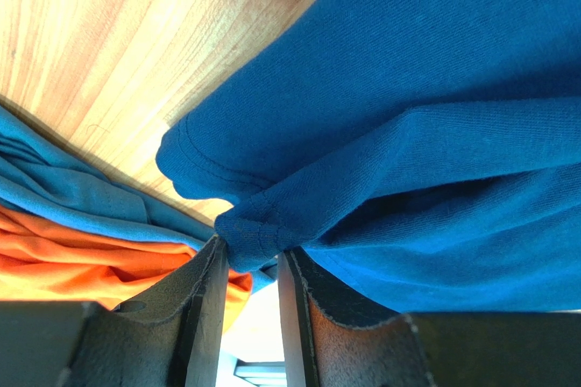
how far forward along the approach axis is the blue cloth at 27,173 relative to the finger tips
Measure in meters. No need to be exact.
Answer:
0.04 meters.
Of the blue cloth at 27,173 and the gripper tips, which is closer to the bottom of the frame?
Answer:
The gripper tips.
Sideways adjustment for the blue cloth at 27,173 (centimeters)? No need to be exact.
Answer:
12 centimeters to the left.
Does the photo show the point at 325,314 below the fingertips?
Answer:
Yes.
